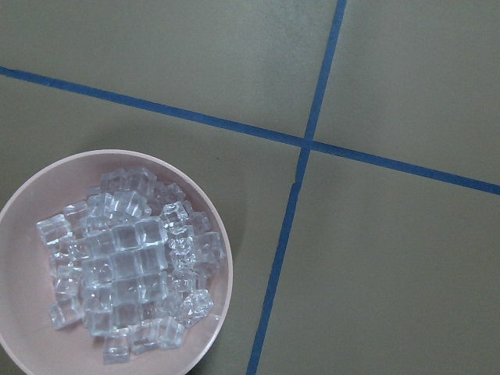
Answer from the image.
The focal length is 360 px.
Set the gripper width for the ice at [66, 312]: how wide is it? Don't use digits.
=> Three centimetres
